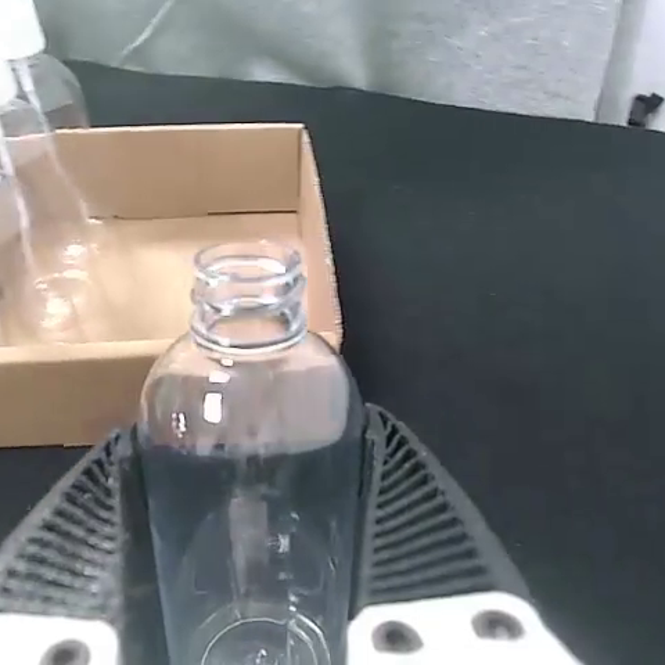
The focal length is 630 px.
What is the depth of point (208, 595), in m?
0.109
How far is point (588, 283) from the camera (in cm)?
28.8
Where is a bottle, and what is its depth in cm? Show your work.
Position in the image: (252, 421)
Endpoints: (139, 453), (360, 453)
Span in the image = 360 - 139 = 221 px
Actual span ≈ 3.9 cm
Distance = focal length · actual span / span in the image = 630 · 3.9 / 221 = 11.1 cm
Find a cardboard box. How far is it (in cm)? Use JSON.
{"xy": [176, 190], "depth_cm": 32.4}
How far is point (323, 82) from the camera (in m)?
0.444
